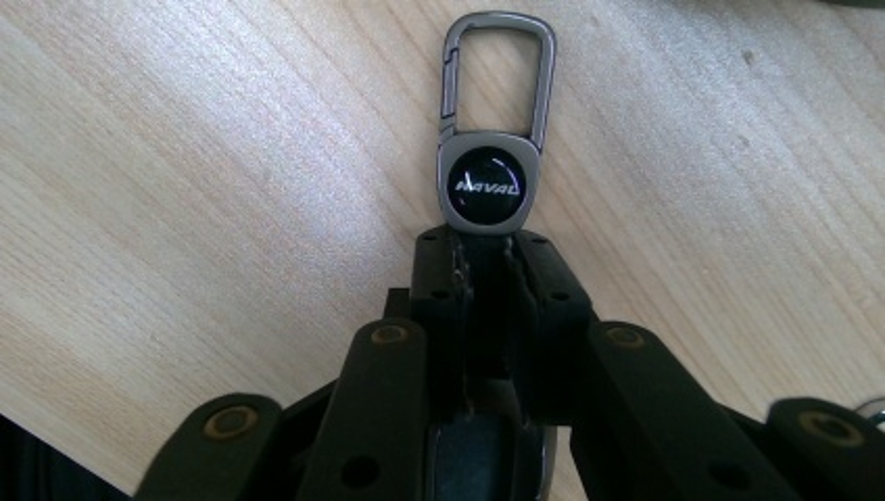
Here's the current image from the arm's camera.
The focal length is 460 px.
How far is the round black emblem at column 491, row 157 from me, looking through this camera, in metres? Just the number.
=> 0.078
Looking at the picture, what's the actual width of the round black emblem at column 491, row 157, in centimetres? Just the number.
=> 1.4
